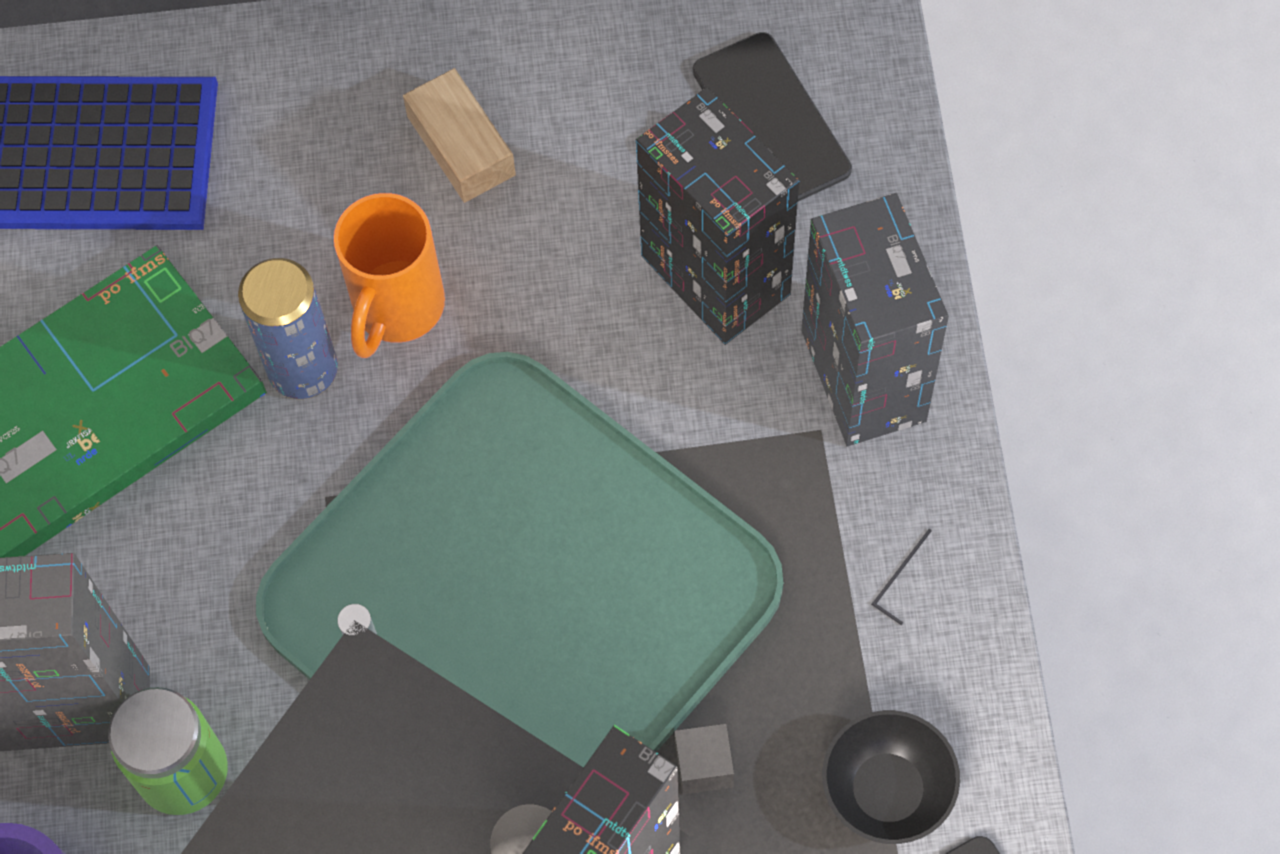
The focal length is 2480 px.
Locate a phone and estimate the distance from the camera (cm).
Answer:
(775,109), 192.3 cm

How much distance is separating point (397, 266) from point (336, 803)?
66.6cm

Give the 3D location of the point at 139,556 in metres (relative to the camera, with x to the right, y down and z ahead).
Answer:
(-0.362, 0.094, 1.797)

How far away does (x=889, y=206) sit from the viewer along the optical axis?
169.3 centimetres

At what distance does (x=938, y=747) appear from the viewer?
1.70m

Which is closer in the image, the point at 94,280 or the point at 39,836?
the point at 39,836

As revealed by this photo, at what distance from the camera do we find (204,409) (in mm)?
1817

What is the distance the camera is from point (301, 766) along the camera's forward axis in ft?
4.28

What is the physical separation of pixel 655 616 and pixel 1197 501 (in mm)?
964

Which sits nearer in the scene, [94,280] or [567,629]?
[567,629]

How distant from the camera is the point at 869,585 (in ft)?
5.83

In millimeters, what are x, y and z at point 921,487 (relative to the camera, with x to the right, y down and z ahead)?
(204, 44, 1804)

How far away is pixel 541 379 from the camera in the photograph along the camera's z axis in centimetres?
184.2

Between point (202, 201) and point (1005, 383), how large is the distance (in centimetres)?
101.6

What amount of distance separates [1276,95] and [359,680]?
5.653 feet

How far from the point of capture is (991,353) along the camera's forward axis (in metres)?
2.62

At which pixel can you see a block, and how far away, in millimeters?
(459,135), 1889 millimeters

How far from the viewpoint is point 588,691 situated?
1746 mm

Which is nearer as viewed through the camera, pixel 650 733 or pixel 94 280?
pixel 650 733
